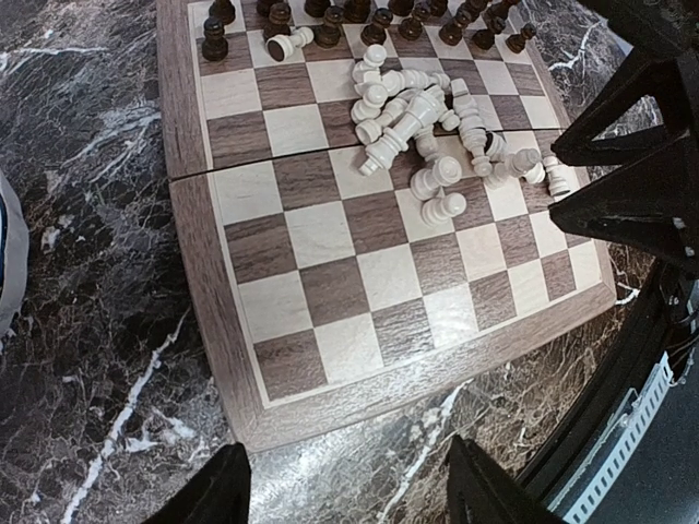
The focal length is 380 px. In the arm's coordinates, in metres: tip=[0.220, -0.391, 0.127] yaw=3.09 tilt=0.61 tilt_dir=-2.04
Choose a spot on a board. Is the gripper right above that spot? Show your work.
Board: pixel (343, 310)
Going straight down, the gripper lands at: (299, 396)
Offset right in the image ≈ 0.023 m
Offset up in the image ≈ 0.043 m
Image right, in the arm's axes = (cos(yaw), sin(yaw)) = (cos(3.09), sin(3.09)) = (-0.999, 0.052)
Image up, in the arm's axes = (-sin(yaw), cos(yaw)) = (-0.052, -0.999)
Move = offset right × image right + offset up × image up = 0.023 × (-0.999, 0.052) + 0.043 × (-0.052, -0.999) = (-0.025, -0.042) m
New position = tip + move = (0.220, -0.391) + (-0.025, -0.042) = (0.195, -0.433) m
Length of the move = √((-0.025)² + (-0.042)²) = 0.049 m
Lined up (within 0.02 m)? 0.049 ≥ 0.02, so no
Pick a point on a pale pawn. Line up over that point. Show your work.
Pale pawn: pixel (438, 210)
Going straight down, the gripper lands at: (299, 396)
Offset right in the image ≈ 0.071 m
Offset up in the image ≈ 0.094 m
Image right, in the arm's axes = (cos(yaw), sin(yaw)) = (cos(3.09), sin(3.09)) = (-0.999, 0.052)
Image up, in the arm's axes = (-sin(yaw), cos(yaw)) = (-0.052, -0.999)
Move = offset right × image right + offset up × image up = 0.071 × (-0.999, 0.052) + 0.094 × (-0.052, -0.999) = (-0.076, -0.090) m
New position = tip + move = (0.220, -0.391) + (-0.076, -0.090) = (0.144, -0.481) m
Length of the move = √((-0.076)² + (-0.090)²) = 0.118 m
Already lined up (within 0.02 m)? 0.118 ≥ 0.02, so no
